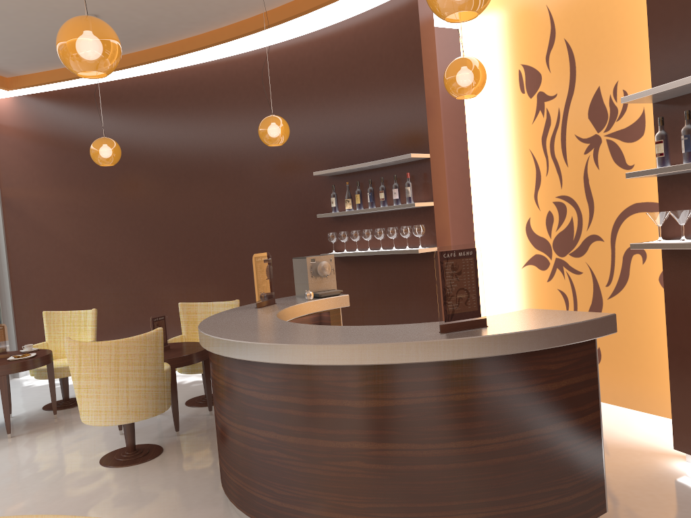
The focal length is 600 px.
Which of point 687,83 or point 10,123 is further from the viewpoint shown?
point 10,123

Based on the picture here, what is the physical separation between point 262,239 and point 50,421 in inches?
114

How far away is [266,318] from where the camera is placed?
13.0 feet

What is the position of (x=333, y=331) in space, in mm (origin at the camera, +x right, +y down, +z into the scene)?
(-66, 386, 3185)

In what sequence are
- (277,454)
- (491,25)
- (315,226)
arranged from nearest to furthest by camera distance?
(277,454) < (491,25) < (315,226)

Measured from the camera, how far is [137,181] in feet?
25.1

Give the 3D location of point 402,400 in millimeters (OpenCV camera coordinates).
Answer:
(266, 663, 2791)

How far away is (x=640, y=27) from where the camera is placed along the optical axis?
4.46 meters

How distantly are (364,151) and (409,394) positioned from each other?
3.79 meters

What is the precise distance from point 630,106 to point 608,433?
2.46 meters

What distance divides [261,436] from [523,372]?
1.39m

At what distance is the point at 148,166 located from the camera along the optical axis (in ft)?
24.9

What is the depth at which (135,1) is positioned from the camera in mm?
5759

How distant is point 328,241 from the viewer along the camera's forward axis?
6.57 metres

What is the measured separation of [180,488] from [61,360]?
3.39 m

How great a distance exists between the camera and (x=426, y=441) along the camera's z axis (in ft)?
9.14

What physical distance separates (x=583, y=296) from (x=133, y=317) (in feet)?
18.0

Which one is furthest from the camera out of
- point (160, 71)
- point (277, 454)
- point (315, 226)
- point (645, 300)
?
point (160, 71)

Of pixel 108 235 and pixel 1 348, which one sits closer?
pixel 1 348

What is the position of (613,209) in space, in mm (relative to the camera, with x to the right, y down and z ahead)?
(2152, -398, 4802)

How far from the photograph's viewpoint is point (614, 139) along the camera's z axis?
15.5 feet

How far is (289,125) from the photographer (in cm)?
673
